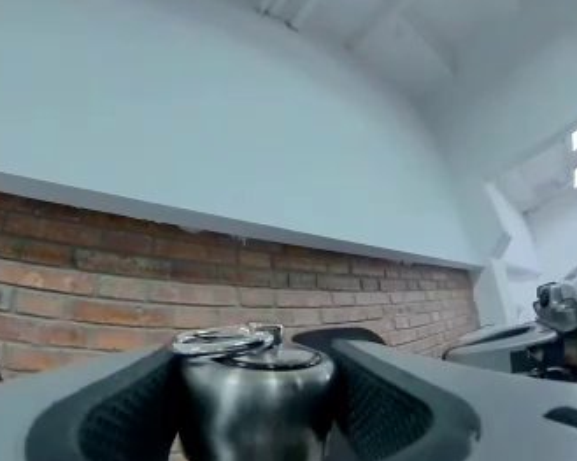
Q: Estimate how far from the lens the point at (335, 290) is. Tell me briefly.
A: Somewhere near 96.0 centimeters.
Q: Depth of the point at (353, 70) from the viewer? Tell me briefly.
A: Roughly 161.3 centimeters from the viewpoint.
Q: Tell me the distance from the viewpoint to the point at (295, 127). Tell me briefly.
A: About 93.2 centimeters.
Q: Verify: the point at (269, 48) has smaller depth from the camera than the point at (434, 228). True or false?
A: true
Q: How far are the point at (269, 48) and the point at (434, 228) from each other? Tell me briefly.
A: About 124.8 centimeters.
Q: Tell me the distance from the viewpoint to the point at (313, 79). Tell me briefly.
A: Close to 118.5 centimeters.
